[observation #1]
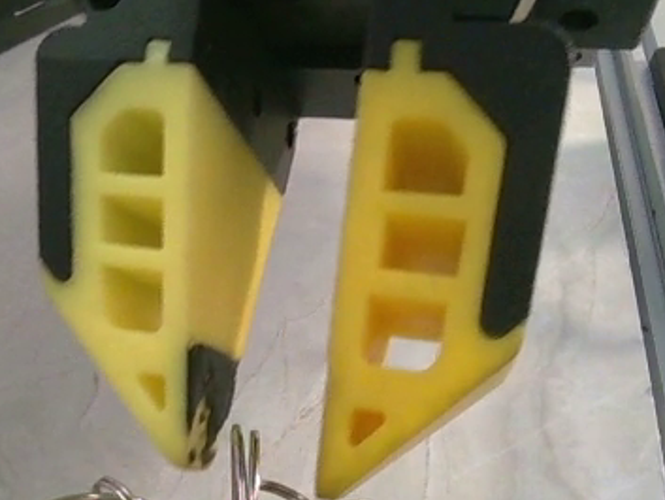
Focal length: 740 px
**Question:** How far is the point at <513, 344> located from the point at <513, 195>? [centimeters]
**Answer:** ~1.9 cm

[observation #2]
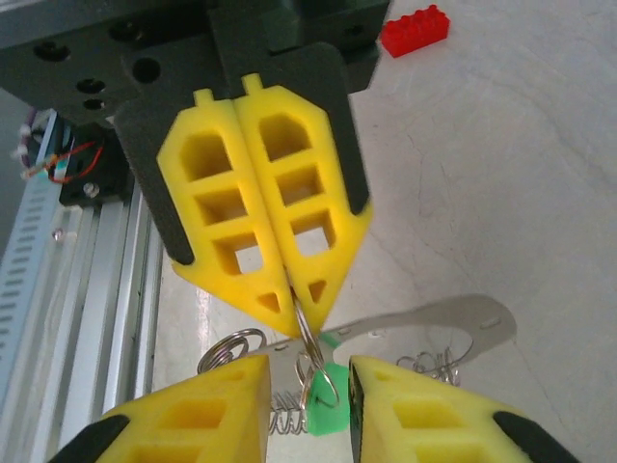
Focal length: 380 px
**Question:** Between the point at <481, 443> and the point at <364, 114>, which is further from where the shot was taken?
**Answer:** the point at <364, 114>

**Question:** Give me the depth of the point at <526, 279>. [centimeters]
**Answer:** ~26.9 cm

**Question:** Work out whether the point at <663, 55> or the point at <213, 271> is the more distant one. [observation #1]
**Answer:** the point at <663, 55>

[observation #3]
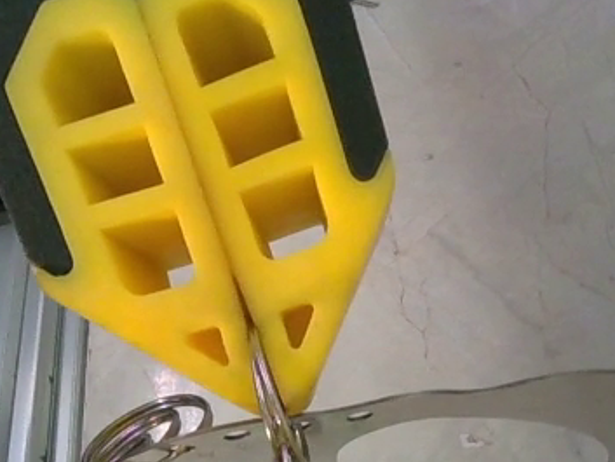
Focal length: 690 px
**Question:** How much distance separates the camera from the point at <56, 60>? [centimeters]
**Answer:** ~8.7 cm

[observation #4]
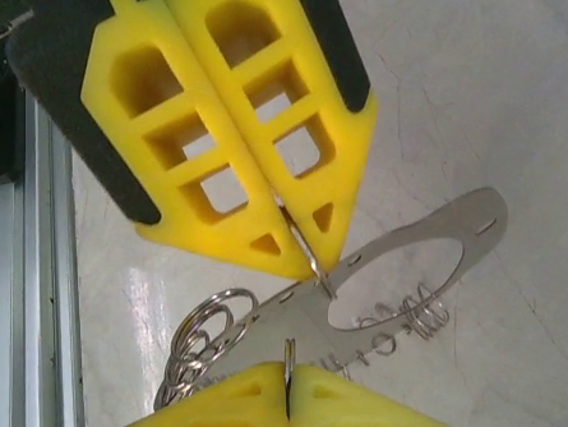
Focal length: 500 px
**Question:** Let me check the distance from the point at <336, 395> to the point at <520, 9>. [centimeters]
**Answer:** ~35.0 cm

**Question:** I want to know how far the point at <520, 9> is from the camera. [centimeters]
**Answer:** ~34.3 cm

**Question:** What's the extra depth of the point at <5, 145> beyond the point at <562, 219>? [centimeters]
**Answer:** ~6.8 cm

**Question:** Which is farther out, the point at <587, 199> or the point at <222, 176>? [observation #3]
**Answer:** the point at <587, 199>

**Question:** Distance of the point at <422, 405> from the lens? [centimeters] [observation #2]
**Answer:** ~7.0 cm

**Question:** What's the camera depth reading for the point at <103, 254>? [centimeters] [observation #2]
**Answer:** ~33.1 cm

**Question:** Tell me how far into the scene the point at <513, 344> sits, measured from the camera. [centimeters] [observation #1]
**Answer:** ~10.0 cm

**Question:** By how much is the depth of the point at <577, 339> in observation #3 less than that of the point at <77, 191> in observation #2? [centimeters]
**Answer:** 8.2 cm

